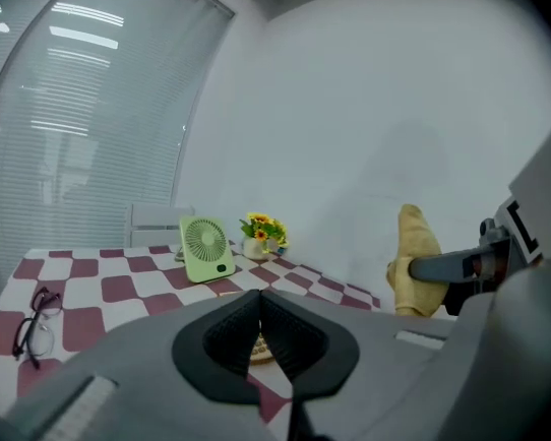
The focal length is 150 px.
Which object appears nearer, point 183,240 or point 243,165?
point 183,240

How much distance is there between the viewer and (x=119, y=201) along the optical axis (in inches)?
19.80

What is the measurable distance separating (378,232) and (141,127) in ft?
3.513

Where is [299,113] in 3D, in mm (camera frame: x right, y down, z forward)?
(120, -494, 623)

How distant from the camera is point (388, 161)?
44.2cm

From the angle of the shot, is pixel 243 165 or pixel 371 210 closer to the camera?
pixel 371 210

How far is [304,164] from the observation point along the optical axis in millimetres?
612

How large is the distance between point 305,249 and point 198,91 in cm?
101.5

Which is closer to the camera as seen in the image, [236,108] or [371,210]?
[371,210]

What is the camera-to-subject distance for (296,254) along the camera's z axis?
2.030 feet

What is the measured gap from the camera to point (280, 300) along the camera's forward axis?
92 mm

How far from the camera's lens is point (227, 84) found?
76.1cm

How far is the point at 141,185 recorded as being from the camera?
22.65 inches

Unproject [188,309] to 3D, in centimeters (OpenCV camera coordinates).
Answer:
(-4.7, 5.0, 7.0)

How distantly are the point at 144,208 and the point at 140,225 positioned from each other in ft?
0.268

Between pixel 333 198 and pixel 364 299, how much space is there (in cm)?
34.7

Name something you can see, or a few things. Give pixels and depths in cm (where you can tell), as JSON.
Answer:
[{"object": "calculator", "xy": [259, 349]}, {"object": "small flower pot", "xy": [263, 234], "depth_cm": 45.0}]

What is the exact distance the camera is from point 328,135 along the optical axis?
554 millimetres
